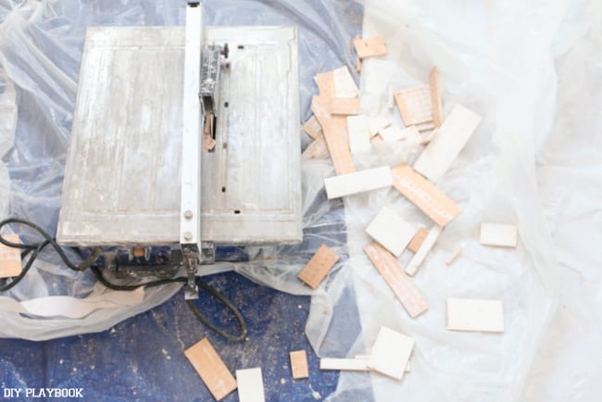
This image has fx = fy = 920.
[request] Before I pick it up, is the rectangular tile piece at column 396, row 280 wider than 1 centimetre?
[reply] Yes
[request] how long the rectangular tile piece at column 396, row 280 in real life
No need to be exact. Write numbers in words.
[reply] Fifteen centimetres
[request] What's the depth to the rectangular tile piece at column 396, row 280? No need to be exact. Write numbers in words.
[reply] One hundred fifty-nine centimetres
